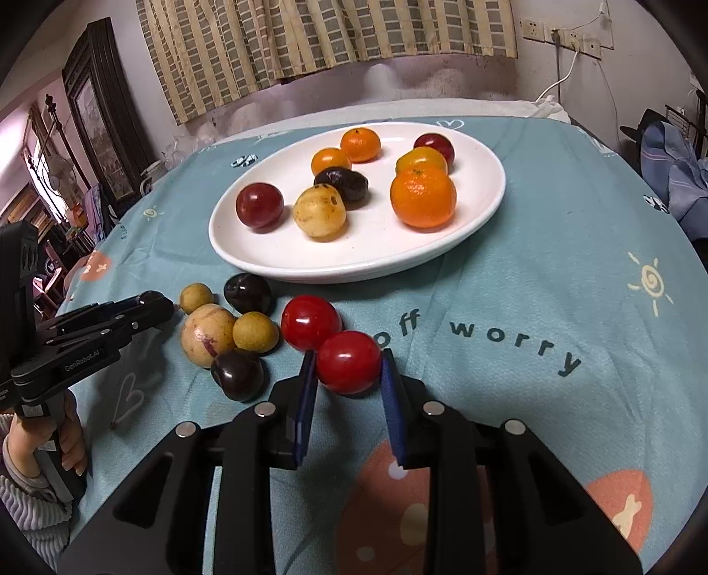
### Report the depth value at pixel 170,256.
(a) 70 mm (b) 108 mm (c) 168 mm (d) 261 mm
d

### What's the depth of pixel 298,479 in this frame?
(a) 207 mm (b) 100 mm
b

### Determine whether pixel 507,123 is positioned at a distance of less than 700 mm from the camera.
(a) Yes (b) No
a

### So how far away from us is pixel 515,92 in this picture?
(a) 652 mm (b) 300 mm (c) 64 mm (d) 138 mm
a

